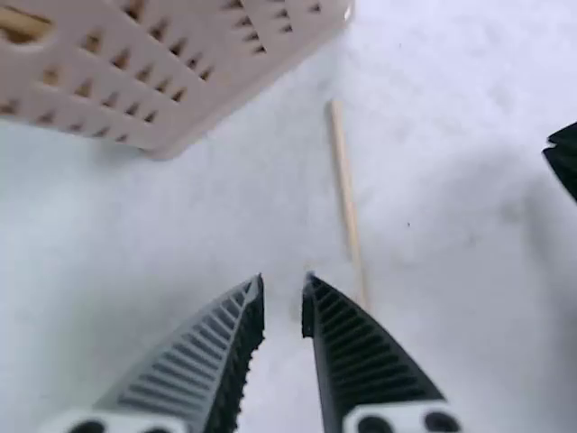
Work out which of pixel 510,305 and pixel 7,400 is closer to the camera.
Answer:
Pixel 510,305
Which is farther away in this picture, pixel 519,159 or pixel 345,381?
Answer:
Pixel 519,159
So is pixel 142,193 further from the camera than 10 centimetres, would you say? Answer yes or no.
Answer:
Yes
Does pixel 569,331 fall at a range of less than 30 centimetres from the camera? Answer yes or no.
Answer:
Yes
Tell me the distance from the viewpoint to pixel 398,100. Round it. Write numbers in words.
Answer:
Twenty-six centimetres
